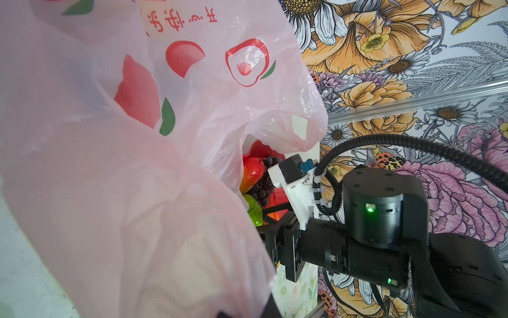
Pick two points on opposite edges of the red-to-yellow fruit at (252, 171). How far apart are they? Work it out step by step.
True span ~ 5.3 cm
Edge pixels: (250, 187), (255, 157)
Span in pixels = sqrt((255 - 250)**2 + (187 - 157)**2) = 30 px
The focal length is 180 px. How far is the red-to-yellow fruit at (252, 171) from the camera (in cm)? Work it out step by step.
Depth = focal length * true span / span in pixels = 180 * 5.3 / 30 = 31.8 cm
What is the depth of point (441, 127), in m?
0.637
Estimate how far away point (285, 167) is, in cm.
25.0
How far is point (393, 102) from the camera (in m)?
0.720
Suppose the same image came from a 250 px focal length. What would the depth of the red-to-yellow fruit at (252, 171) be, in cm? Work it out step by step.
Depth = focal length * true span / span in pixels = 250 * 5.3 / 30 = 44.2 cm
